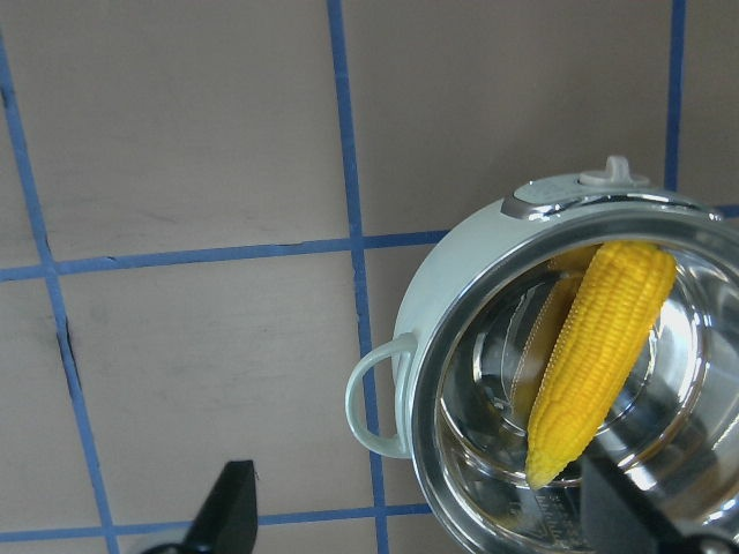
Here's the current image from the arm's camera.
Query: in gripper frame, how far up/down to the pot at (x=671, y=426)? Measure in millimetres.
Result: down 72
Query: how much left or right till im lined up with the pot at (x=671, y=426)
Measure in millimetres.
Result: right 203
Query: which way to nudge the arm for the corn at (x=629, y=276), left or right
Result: right
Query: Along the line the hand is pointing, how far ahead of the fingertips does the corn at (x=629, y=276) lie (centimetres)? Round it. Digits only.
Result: 17
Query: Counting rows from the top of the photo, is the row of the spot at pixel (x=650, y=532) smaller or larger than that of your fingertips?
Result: larger
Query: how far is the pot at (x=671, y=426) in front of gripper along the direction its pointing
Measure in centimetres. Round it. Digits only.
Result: 22
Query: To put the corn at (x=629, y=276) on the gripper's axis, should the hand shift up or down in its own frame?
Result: up
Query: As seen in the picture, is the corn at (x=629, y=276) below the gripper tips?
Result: no
